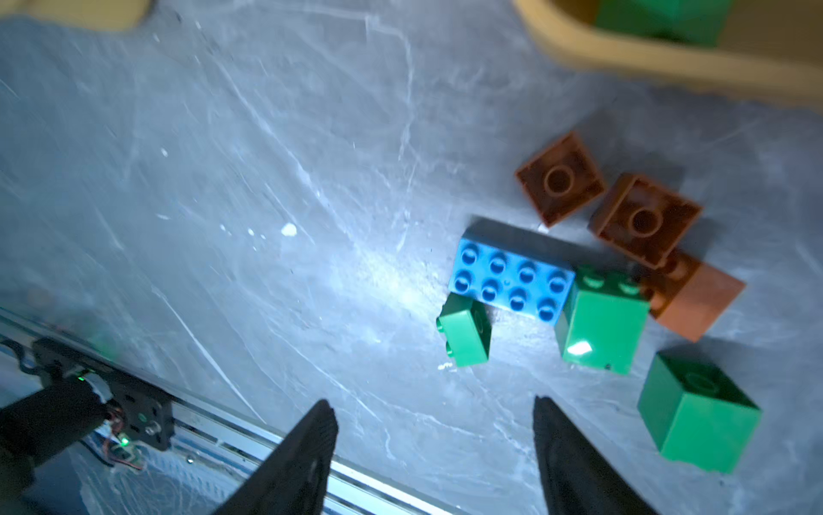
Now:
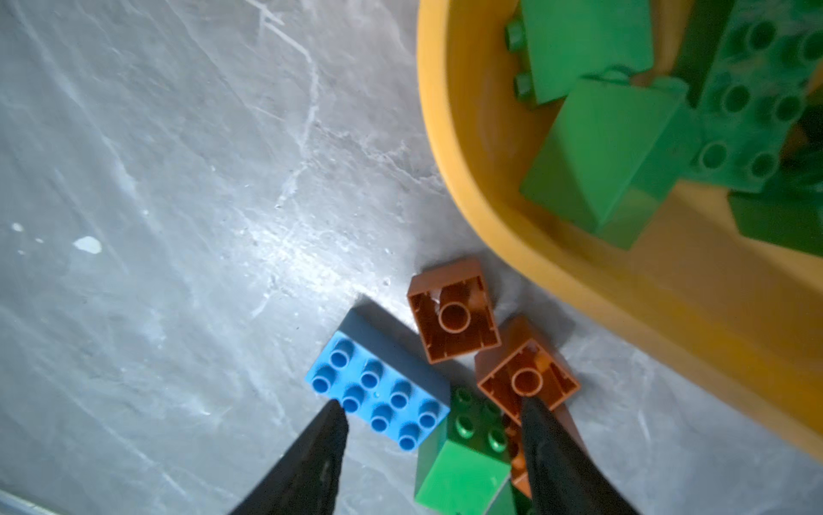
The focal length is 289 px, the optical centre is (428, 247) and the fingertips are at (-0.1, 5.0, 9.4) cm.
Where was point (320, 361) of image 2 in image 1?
[455, 266]
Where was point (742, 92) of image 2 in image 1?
out of view
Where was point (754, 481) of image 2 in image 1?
out of view
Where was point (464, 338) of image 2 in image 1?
[572, 197]
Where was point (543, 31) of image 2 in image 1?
out of view
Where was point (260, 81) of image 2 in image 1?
[373, 68]
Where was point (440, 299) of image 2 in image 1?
[543, 168]
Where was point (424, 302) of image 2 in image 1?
[529, 177]
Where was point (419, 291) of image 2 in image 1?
[524, 166]
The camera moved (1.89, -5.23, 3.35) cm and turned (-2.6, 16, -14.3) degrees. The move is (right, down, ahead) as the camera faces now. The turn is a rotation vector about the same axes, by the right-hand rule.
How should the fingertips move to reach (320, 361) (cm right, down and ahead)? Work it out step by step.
Match in image 1: (455, 266)
Lens distortion: small
Without the rotation = (455, 266) rotated by (2.6, -16, 14.3) degrees = (370, 249)
Disparity in y = 249 - 361 = -112 px
Pixels from centre = 249 - 247 = 2 px
Depth = (focal length * move down - pixels from centre * move ahead) / disparity = (289 * (-5.23) - 2 * 3.35) / (-112) = (-1511.47 - 6.7) / (-112) = -1518.17 / (-112) = 13.6 cm
Right of the camera: about -5.1 cm
Down from the camera: about 5.0 cm
Offset = (right, down, depth) - fingertips = (-5.1, 5.0, 13.6) - (-0.1, 5.0, 9.4) = (-5.0, 0.0, 4.2) cm
Is that point where the fingertips would close? no
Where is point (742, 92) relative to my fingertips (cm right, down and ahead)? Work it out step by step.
Match in image 1: out of view, so can't triangulate
Depth: about 8.9 cm
Right of the camera: about 9.7 cm
Down from the camera: about -4.6 cm
Offset = (right, down, depth) - fingertips = (9.7, -4.6, 8.9) - (-0.1, 5.0, 9.4) = (9.8, -9.6, -0.5) cm
Is that point where the fingertips would close? no
